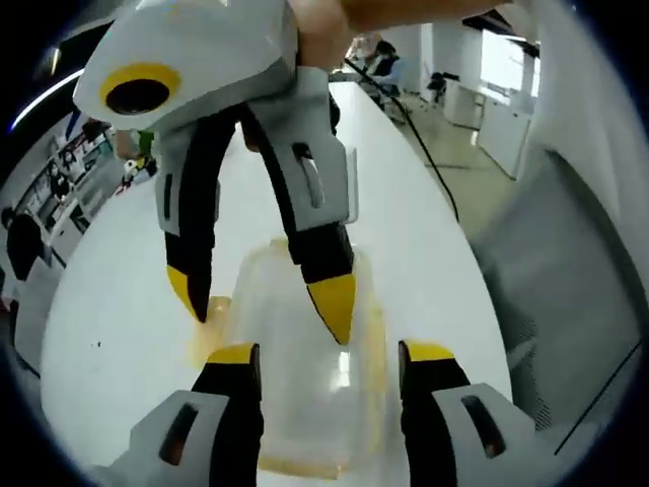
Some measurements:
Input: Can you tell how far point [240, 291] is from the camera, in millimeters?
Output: 236 mm, roughly.
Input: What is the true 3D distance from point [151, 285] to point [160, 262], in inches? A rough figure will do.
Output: About 2 in apart.
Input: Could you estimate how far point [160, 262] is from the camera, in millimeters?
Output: Approximately 277 mm.
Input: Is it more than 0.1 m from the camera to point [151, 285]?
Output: yes
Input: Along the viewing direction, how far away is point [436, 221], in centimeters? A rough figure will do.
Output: 28 cm from the camera.
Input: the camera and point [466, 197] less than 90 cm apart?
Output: no
